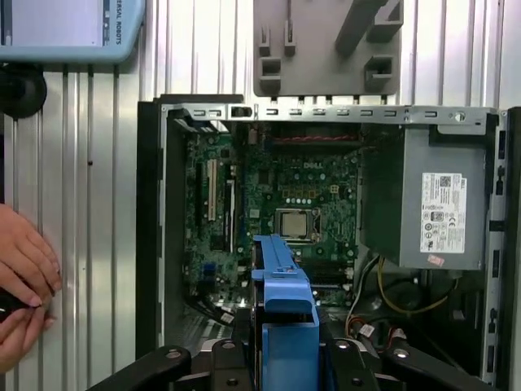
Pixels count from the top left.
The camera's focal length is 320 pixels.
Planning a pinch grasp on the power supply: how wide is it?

About 0.166 m.

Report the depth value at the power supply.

About 0.314 m.

